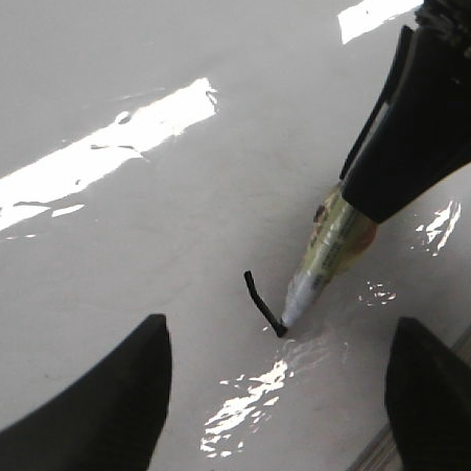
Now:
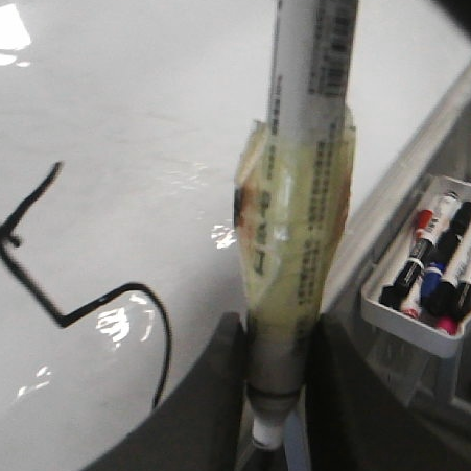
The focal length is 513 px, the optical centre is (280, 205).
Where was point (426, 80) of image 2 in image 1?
out of view
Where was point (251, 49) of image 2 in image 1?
hidden
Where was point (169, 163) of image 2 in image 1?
hidden
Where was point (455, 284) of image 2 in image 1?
out of view
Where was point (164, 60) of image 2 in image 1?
hidden
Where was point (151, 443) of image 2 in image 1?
on the gripper
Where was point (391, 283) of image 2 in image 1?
out of view
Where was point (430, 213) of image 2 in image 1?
out of view
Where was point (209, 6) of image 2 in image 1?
hidden
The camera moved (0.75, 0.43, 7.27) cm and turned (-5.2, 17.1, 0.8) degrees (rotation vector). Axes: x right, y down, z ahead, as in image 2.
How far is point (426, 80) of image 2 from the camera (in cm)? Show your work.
Same point in image 1: out of view, so can't triangulate
Estimated depth ≈ 36.5 cm
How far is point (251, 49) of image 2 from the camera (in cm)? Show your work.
Same point in image 1: hidden, so can't triangulate
Estimated depth ≈ 27.6 cm
